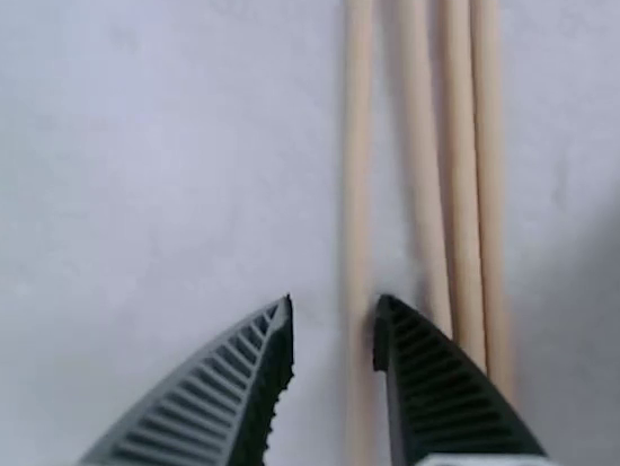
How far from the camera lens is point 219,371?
4.08 inches

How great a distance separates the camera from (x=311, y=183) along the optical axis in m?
0.130

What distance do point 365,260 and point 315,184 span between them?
0.93 inches

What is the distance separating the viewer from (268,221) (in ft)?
0.435

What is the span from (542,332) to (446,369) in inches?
1.71

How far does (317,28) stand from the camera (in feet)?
0.409

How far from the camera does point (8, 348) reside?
0.144 meters

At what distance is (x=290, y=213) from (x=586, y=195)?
7.4cm

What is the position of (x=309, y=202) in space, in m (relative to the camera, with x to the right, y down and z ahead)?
(0.000, -0.008, 0.131)

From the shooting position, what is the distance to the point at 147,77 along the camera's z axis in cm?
13.0

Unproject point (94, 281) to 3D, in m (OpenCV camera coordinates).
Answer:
(-0.058, 0.013, 0.139)

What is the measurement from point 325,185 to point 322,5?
0.044m

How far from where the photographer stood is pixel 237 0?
0.125m

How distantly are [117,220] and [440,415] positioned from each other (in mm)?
94

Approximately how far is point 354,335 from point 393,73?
68 mm

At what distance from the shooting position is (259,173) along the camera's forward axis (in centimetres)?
13.1

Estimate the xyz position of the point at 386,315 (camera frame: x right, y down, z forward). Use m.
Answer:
(0.018, 0.020, 0.122)

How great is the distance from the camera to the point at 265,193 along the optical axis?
0.432ft
